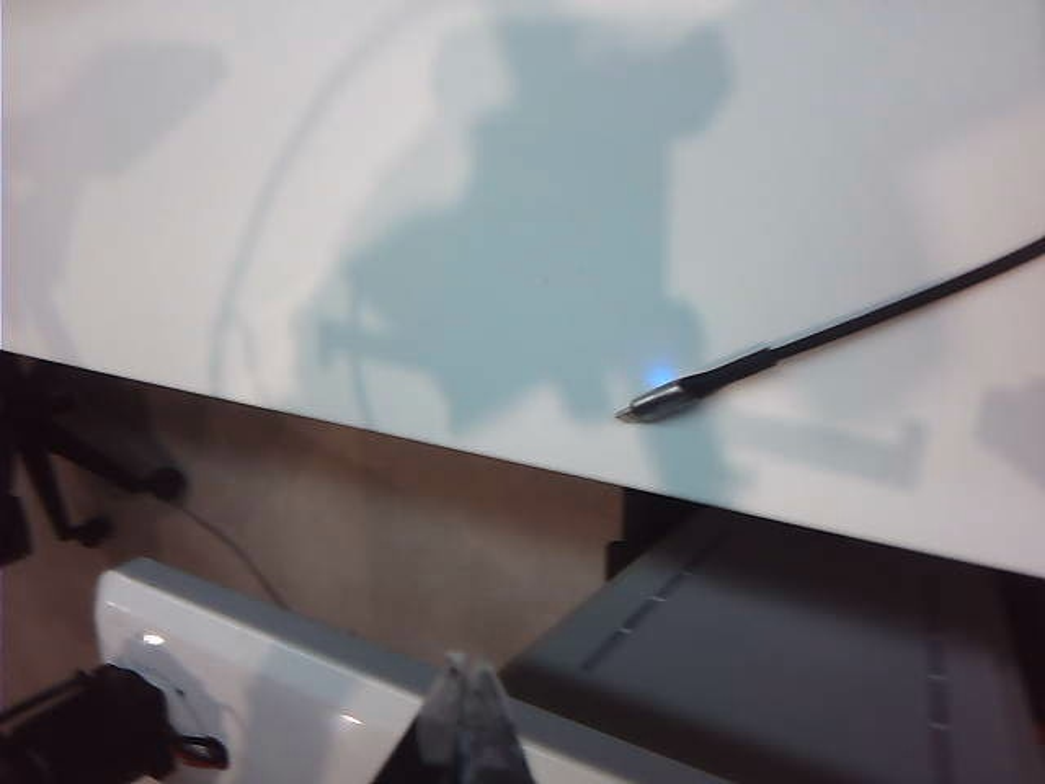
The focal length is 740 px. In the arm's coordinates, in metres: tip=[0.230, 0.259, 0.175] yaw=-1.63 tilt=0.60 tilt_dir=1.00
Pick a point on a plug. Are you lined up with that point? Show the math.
Plug: pixel (686, 389)
Where the gripper would land if it went straight down: (766, 410)
Error right in the image ≈ -0.022 m
Error up in the image ≈ 0.005 m
Image right, in the arm's axes = (cos(yaw), sin(yaw)) = (cos(-1.63), sin(-1.63)) = (-0.059, -0.998)
Image up, in the arm's axes = (-sin(yaw), cos(yaw)) = (0.998, -0.059)
Move = error right × image right + error up × image up = -0.022 × (-0.059, -0.998) + 0.005 × (0.998, -0.059) = (0.006, 0.022) m
New position = tip + move = (0.230, 0.259) + (0.006, 0.022) = (0.236, 0.281) m
Distance to move = √(0.006² + 0.022²) = 0.023 m
Lined up (within 0.02 m)? 0.023 ≥ 0.02, so no
